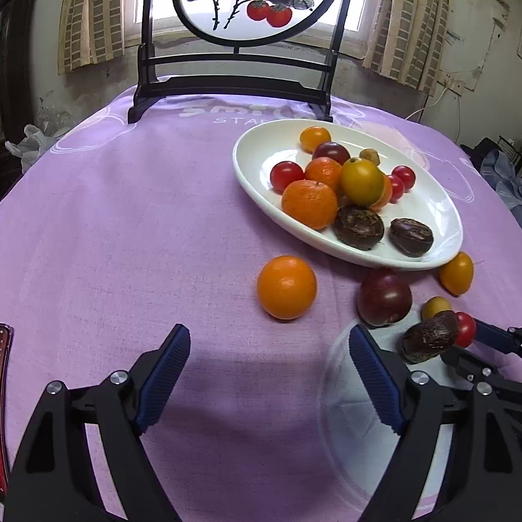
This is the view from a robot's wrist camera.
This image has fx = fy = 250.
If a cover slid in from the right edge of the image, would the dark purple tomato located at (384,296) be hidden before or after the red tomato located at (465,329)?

After

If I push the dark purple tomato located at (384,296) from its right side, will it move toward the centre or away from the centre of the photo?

Toward the centre

